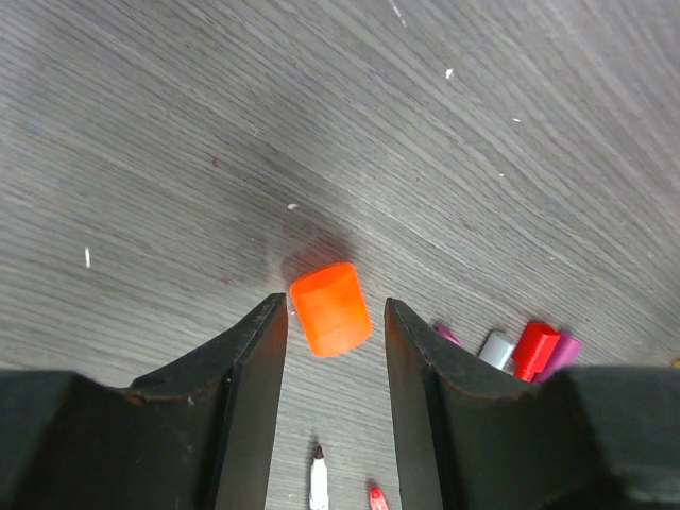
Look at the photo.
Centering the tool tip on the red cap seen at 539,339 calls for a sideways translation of 103mm to the right.
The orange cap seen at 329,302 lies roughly 6mm from the fingertips.
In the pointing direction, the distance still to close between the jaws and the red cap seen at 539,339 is 19mm.
